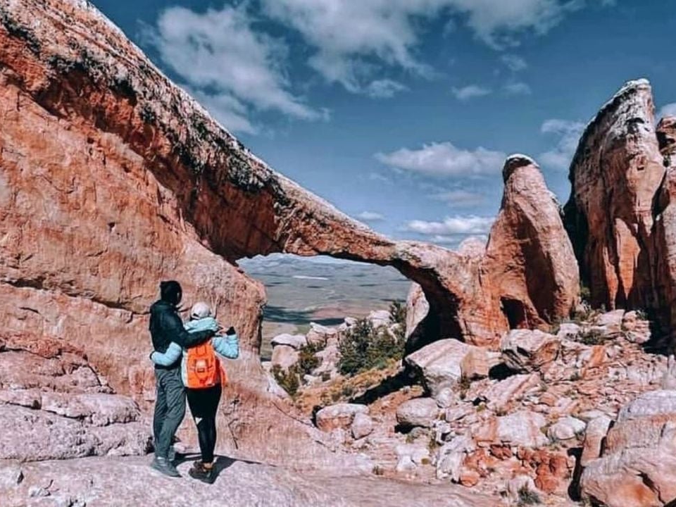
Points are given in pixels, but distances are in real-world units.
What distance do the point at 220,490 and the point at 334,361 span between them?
36918 mm

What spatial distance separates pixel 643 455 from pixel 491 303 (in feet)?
45.9

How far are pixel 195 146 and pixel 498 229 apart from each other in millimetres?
15522

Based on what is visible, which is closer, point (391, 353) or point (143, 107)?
point (143, 107)

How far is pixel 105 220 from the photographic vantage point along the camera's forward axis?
11.7m

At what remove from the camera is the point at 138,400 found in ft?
37.1

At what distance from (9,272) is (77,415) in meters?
3.25

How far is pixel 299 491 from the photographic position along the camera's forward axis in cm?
846

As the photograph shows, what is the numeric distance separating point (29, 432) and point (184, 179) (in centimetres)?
879

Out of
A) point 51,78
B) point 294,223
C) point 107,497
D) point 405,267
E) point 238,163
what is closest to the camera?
point 107,497

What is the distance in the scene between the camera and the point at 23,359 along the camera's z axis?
904cm

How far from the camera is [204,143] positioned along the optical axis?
1519 centimetres

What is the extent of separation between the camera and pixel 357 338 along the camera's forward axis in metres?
42.6

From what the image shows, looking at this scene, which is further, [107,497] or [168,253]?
[168,253]

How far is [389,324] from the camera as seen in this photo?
49.0 m

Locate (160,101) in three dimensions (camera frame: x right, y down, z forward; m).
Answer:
(-4.14, -3.55, 13.58)

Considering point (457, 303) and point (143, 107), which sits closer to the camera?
point (143, 107)

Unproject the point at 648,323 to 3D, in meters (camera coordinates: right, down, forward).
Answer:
(10.54, 2.38, 19.82)

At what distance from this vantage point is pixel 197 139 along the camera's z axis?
14.9 meters

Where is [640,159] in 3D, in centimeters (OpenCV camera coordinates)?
(1070, -333, 2065)

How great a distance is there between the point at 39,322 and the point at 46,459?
4014mm

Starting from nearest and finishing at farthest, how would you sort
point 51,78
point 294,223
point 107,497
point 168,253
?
point 107,497 < point 51,78 < point 168,253 < point 294,223

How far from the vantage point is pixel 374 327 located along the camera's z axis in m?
47.9
